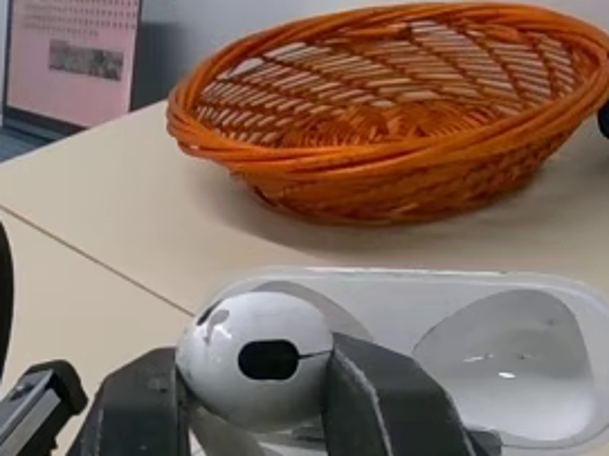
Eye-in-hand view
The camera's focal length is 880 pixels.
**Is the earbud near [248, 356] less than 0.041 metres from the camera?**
no

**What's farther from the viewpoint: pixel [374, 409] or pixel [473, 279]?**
pixel [473, 279]

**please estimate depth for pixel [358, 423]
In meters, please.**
0.083

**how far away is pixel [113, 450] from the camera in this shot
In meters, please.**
0.072

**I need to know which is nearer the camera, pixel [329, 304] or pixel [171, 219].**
pixel [329, 304]

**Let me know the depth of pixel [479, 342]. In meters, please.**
0.119

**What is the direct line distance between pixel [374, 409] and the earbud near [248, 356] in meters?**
0.020

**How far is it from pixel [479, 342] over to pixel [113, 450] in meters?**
0.061

